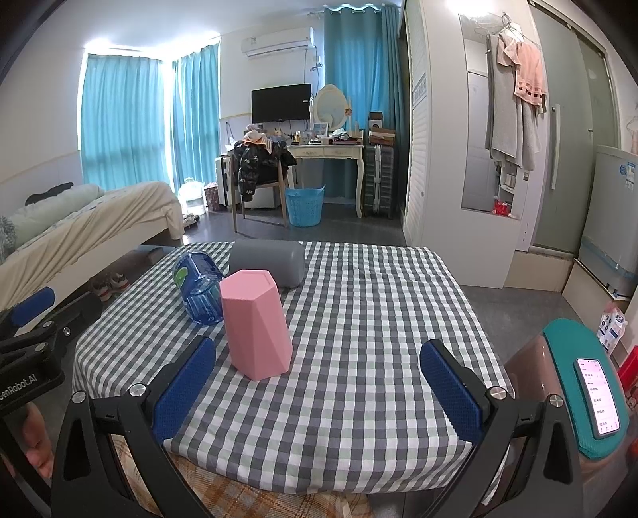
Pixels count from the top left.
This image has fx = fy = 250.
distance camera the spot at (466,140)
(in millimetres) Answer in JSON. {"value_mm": 895}
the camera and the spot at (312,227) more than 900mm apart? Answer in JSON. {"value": true}
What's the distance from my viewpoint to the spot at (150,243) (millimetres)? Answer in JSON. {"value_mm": 1571}
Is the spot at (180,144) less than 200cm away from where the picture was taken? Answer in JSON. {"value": false}
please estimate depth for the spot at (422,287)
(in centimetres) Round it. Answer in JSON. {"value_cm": 36}
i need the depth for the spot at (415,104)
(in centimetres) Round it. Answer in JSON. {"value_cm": 136}
